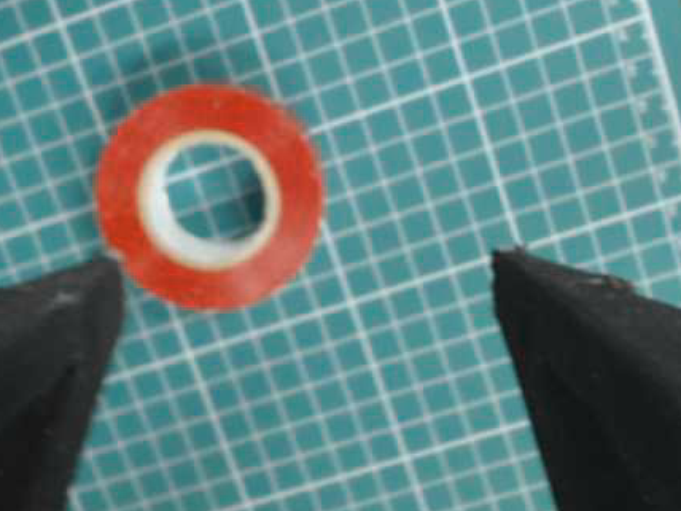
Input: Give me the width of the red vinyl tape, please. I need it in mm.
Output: 58 millimetres
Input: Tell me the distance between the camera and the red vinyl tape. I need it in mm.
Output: 266 millimetres
